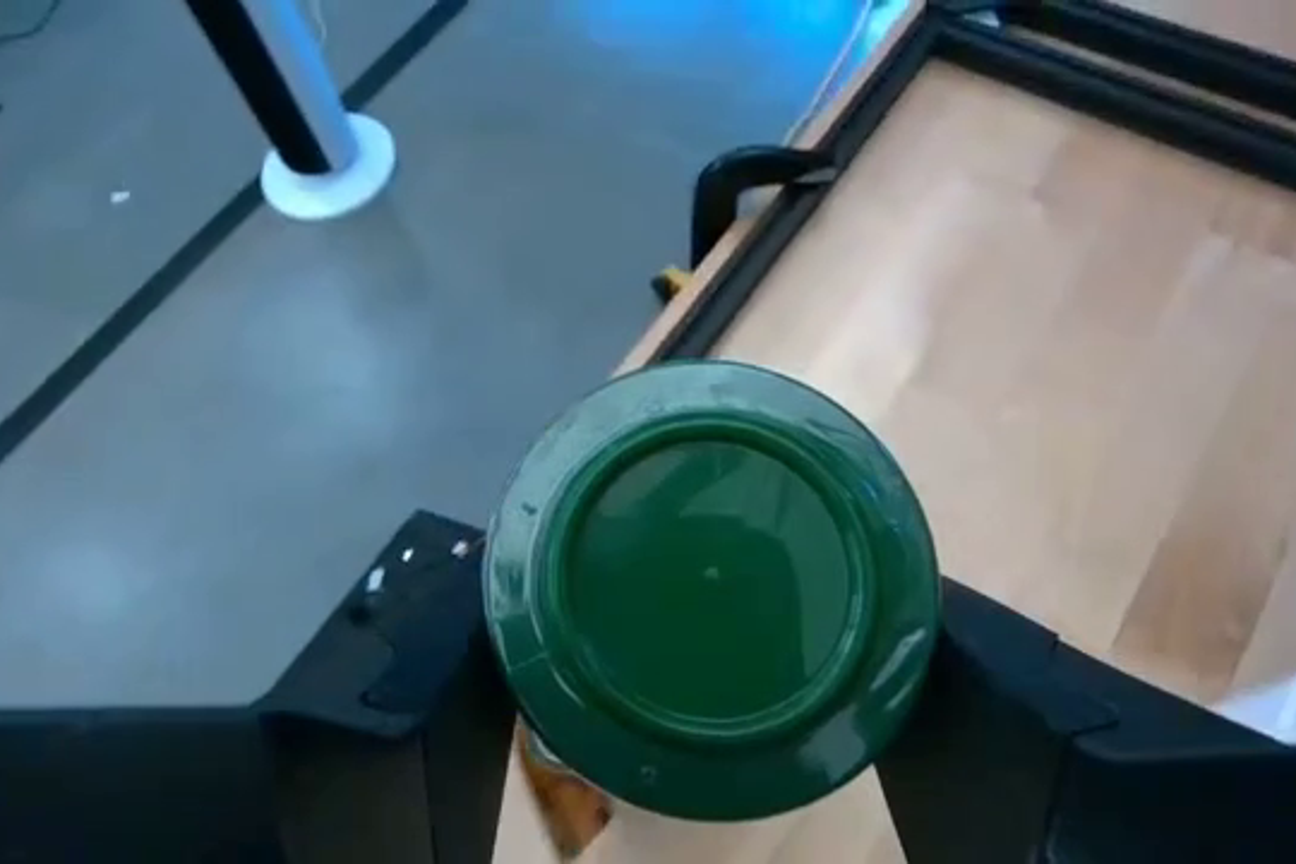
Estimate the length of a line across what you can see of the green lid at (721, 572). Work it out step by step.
Physical span ≈ 4.2 cm
Endpoints: (617, 795), (808, 389)
Span in the image = sqrt((808 - 617)^2 + (795 - 389)^2) = 449 px
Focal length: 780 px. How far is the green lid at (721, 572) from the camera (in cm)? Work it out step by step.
Depth = focal length * physical span / span in the image = 780 * 4.2 / 449 = 7.3 cm
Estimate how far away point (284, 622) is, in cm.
128.0
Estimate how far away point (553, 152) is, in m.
1.636
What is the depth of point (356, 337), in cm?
149.1
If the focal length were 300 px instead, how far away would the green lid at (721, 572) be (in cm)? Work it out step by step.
Depth = focal length * physical span / span in the image = 300 * 4.2 / 449 = 2.8 cm
